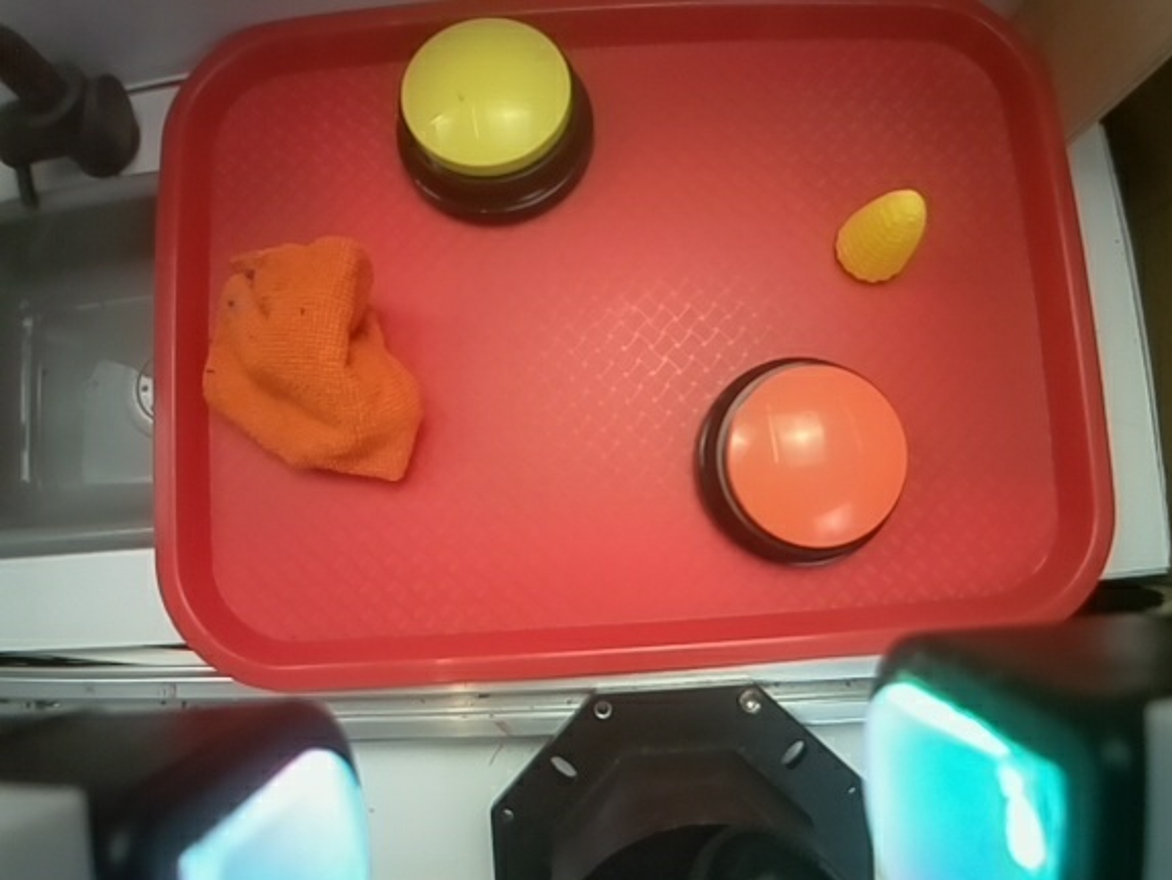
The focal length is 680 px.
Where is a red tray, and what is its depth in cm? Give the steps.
Pixel: (614, 612)
Edges: (158, 359), (1087, 305)
Apparent size = √((1087 - 158)² + (359 - 305)²) = 931 px
Actual size ≈ 42.0 cm
Distance = focal length · actual size / apparent size = 680 · 42.0 / 931 = 30.7 cm
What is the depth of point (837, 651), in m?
0.286
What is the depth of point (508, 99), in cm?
27.8
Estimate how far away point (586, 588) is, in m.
0.297
